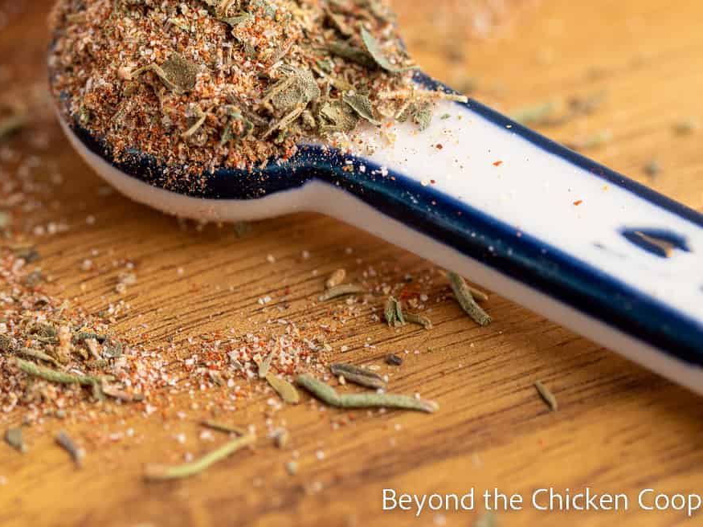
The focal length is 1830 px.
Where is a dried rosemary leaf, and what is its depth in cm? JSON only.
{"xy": [362, 397], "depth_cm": 16.0}
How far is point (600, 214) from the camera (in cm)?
15.9
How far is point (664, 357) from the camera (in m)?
0.15
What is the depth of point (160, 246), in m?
0.18
